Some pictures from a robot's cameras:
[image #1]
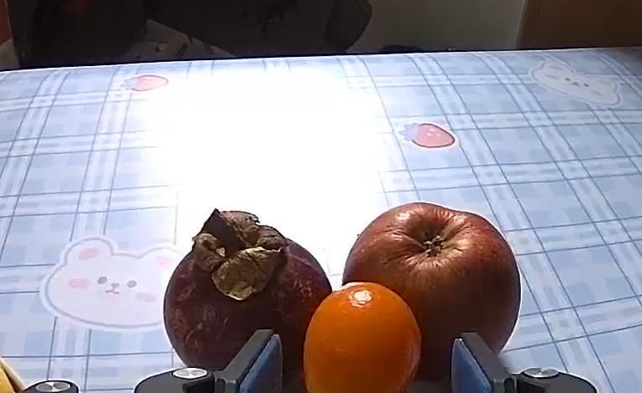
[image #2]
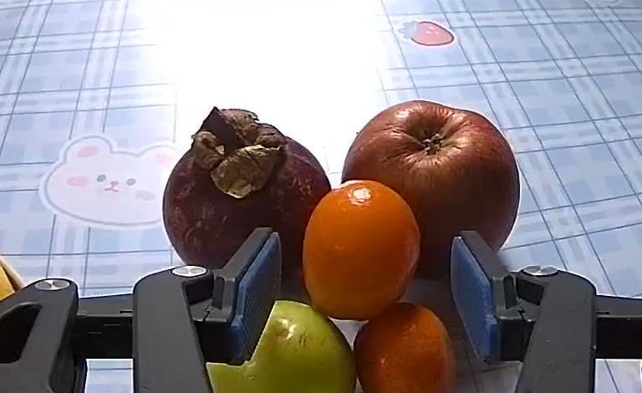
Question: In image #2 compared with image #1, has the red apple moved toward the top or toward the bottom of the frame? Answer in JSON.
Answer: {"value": "toward the top"}

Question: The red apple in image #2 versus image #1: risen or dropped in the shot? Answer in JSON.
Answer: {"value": "risen"}

